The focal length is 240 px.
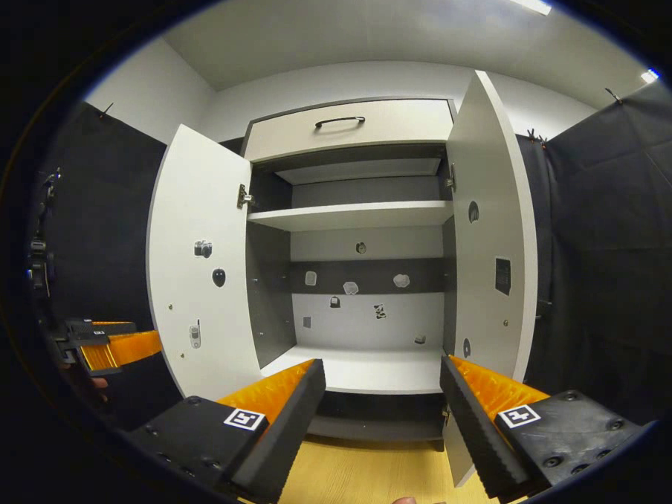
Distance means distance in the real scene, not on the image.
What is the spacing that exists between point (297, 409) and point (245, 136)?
2.072 feet

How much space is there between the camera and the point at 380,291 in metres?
0.722

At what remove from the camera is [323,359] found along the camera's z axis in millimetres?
634

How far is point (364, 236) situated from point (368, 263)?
96 mm

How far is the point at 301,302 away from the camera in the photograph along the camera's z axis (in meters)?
0.781

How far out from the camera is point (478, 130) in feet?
0.736

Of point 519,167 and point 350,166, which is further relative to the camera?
point 350,166

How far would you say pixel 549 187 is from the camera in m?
0.715

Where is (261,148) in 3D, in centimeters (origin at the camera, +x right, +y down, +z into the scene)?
(-18.8, -27.4, 49.8)

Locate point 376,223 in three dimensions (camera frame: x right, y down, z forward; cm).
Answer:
(11.1, -9.0, 64.6)

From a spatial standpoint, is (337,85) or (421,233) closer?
(421,233)

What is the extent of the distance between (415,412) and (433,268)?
0.506 meters

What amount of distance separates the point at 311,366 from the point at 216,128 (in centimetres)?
165.6

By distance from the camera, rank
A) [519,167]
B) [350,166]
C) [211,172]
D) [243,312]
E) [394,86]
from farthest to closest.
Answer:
[394,86], [350,166], [243,312], [211,172], [519,167]

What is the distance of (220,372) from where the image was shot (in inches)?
14.33

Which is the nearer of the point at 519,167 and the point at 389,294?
the point at 519,167

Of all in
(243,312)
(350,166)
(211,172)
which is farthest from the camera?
(350,166)

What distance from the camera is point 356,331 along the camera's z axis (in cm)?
73.7

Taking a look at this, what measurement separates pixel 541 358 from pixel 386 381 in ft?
2.855

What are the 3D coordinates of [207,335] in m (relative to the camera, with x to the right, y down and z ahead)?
(-0.239, 0.165, 0.360)

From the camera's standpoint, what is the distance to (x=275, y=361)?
0.602m

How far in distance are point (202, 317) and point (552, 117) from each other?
181.0cm

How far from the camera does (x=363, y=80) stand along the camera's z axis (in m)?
1.046
